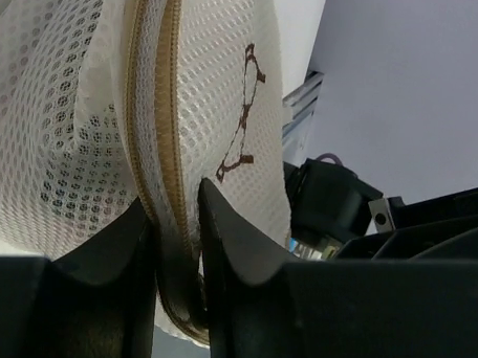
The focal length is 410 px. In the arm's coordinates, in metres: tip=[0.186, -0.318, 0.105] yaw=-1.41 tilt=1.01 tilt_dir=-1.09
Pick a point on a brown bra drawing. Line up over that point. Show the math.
Brown bra drawing: pixel (241, 121)
Going straight down, the gripper lands at: (11, 115)
Offset right in the picture ≈ 0.034 m
Offset up in the picture ≈ 0.014 m
Picture right, in the arm's axes = (cos(yaw), sin(yaw)) = (cos(-1.41), sin(-1.41)) = (0.160, -0.987)
Picture up, in the arm's axes = (-sin(yaw), cos(yaw)) = (0.987, 0.160)
Move = offset right × picture right + offset up × picture up = 0.034 × (0.160, -0.987) + 0.014 × (0.987, 0.160) = (0.019, -0.031) m
New position = tip + move = (0.186, -0.318) + (0.019, -0.031) = (0.205, -0.349) m
Length of the move = √(0.019² + (-0.031)²) = 0.036 m
Already lined up (within 0.02 m)? 0.036 ≥ 0.02, so no
